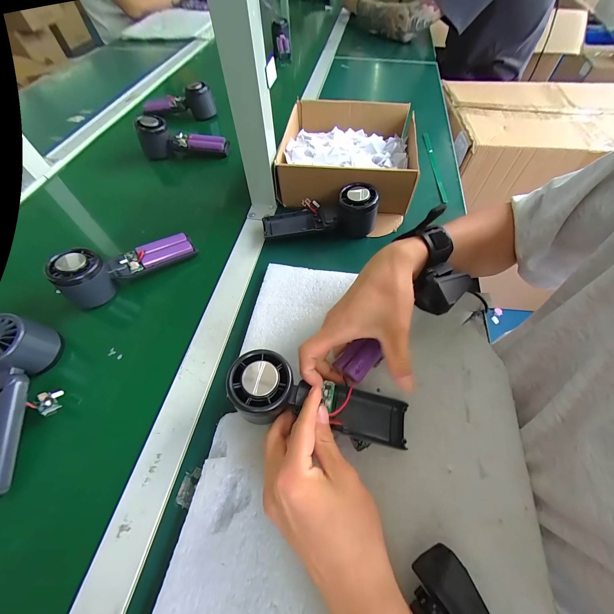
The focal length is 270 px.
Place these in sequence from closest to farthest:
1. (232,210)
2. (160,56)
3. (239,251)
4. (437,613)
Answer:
1. (437,613)
2. (239,251)
3. (232,210)
4. (160,56)

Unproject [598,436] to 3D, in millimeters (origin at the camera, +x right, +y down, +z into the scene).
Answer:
(205, 91, 193)

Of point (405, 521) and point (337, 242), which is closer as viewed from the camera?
point (405, 521)

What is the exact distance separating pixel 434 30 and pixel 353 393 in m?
1.300

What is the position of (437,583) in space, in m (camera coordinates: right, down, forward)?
(0.084, 0.177, 0.176)

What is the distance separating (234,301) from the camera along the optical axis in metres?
0.350

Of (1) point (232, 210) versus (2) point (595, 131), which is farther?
(2) point (595, 131)

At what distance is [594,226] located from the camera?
238 mm

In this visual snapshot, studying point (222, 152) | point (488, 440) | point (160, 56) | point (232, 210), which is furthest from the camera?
point (160, 56)

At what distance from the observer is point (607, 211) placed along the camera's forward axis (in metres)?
0.229

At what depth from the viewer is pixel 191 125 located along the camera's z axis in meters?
0.637

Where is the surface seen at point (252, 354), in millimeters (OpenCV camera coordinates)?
(-48, 42, 243)

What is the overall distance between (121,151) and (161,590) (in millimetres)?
725

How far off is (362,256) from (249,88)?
255mm

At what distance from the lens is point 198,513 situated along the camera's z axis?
22.6cm

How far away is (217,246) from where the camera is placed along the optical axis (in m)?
0.726

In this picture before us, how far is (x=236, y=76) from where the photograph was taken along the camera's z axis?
0.299 metres

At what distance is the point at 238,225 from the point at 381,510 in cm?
63.1

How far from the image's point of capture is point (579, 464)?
0.197 m

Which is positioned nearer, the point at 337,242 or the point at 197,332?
the point at 197,332

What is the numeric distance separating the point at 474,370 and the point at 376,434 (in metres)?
0.127

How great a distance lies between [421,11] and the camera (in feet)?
2.722

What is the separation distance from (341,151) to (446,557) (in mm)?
471
